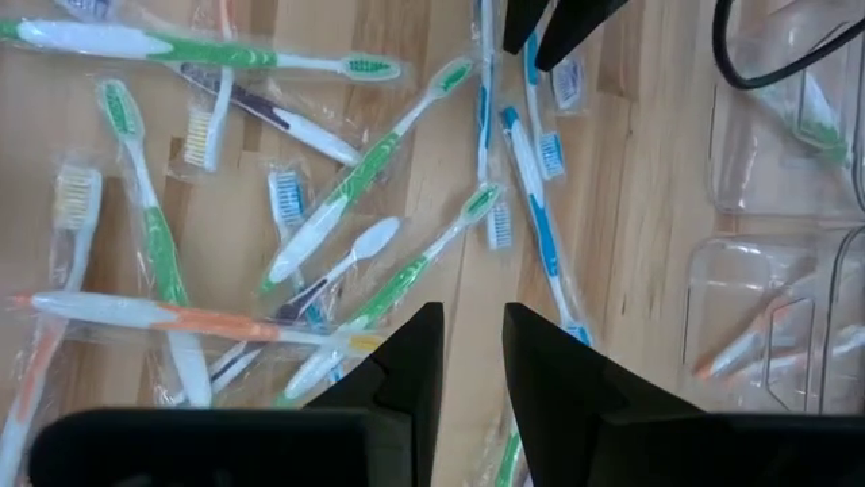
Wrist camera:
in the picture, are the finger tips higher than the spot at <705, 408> Yes.
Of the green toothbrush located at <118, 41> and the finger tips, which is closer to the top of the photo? The green toothbrush located at <118, 41> is closer to the top edge than the finger tips.
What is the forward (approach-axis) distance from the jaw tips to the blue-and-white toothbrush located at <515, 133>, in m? About 0.208 meters, forward only.
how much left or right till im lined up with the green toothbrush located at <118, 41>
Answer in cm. 16.1 centimeters to the left, roughly.
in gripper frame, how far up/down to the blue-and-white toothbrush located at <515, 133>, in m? Move the gripper 0.022 meters up.
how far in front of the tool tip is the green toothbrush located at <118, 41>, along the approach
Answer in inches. Approximately 5.3 inches.
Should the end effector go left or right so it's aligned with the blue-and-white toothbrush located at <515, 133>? The answer is right.
